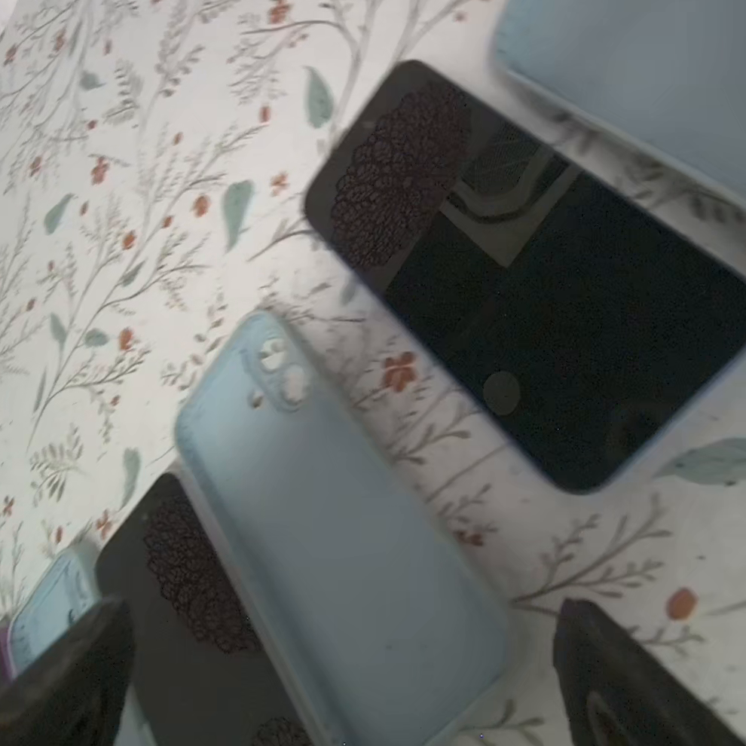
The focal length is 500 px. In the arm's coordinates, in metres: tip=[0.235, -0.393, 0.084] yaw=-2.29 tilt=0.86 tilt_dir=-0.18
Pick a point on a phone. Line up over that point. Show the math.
Phone: at (579, 316)
Where the gripper would land: (465, 567)
Offset right in the picture ≈ 0.041 m
Offset up in the picture ≈ 0.069 m
Picture right, in the arm's axes = (cos(yaw), sin(yaw)) = (cos(-2.29), sin(-2.29)) = (-0.659, -0.752)
Picture up, in the arm's axes = (-sin(yaw), cos(yaw)) = (0.752, -0.659)
Move = offset right * picture right + offset up * picture up = 0.041 * (-0.659, -0.752) + 0.069 * (0.752, -0.659) = (0.025, -0.076) m
Target = tip + move = (0.235, -0.393) + (0.025, -0.076) = (0.260, -0.469) m
Length of the move = sqrt(0.025^2 + (-0.076)^2) = 0.080 m
Already lined up (within 0.02 m)? 0.080 >= 0.02, so no
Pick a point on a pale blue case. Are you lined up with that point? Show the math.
Pale blue case: at (378, 618)
Where the gripper would land: (465, 567)
Offset right in the picture ≈ -0.032 m
Offset up in the picture ≈ -0.017 m
Picture right, in the arm's axes = (cos(yaw), sin(yaw)) = (cos(-2.29), sin(-2.29)) = (-0.659, -0.752)
Picture up, in the arm's axes = (-sin(yaw), cos(yaw)) = (0.752, -0.659)
Move = offset right * picture right + offset up * picture up = -0.032 * (-0.659, -0.752) + (-0.017) * (0.752, -0.659) = (0.008, 0.035) m
Target = tip + move = (0.235, -0.393) + (0.008, 0.035) = (0.243, -0.358) m
Length of the move = sqrt(0.008^2 + 0.035^2) = 0.036 m
Lined up (within 0.02 m)? 0.036 >= 0.02, so no
